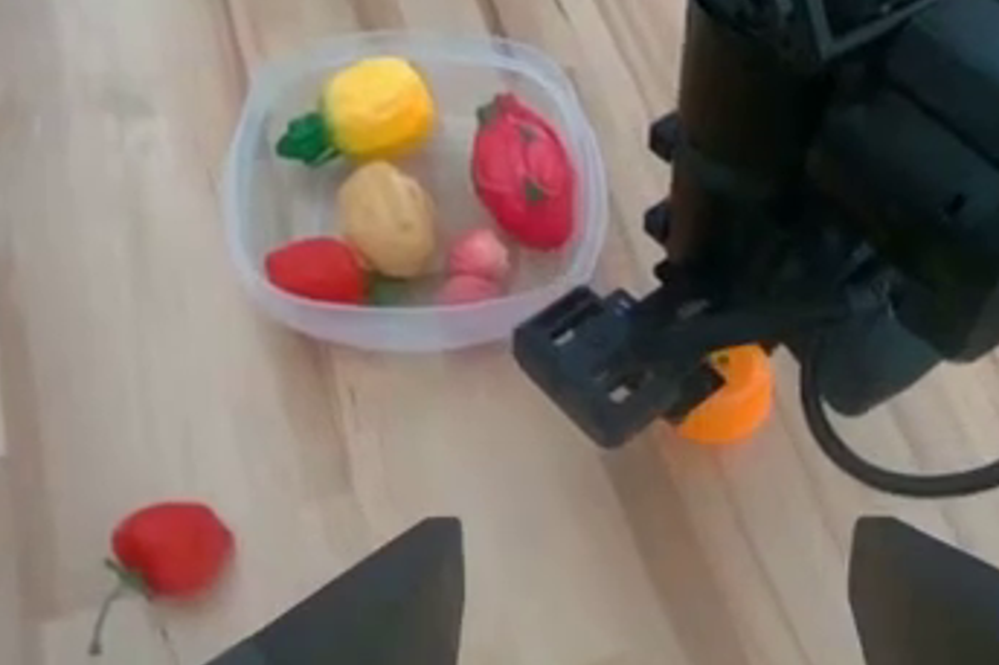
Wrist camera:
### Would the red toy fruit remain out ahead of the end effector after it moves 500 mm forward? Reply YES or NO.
NO

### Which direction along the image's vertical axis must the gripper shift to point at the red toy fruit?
Shift down, then it points at the red toy fruit.

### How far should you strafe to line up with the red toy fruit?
173 mm to the left, more or less.

